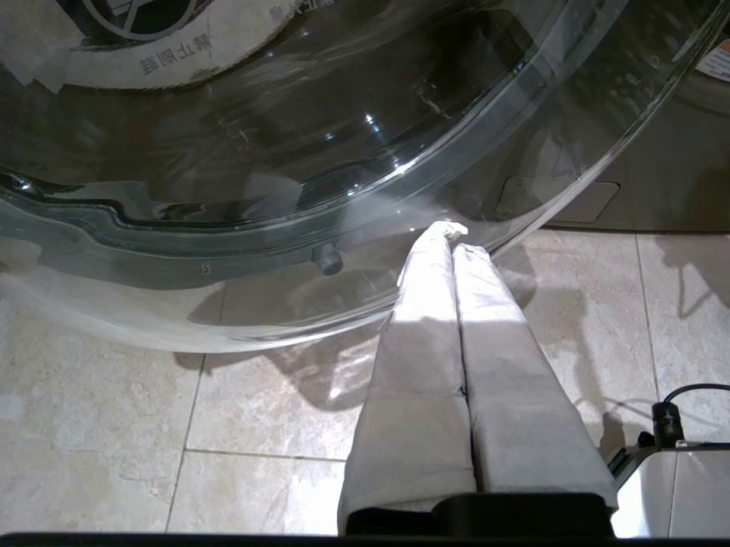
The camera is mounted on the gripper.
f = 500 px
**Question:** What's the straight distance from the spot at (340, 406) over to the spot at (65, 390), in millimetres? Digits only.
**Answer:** 392

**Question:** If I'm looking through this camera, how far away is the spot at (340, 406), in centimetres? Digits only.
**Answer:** 70

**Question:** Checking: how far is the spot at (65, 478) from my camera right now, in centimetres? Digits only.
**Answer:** 69

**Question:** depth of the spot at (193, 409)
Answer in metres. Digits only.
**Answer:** 0.71

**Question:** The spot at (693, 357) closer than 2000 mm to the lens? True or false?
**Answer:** True.

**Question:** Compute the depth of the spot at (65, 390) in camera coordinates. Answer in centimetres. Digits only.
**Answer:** 74

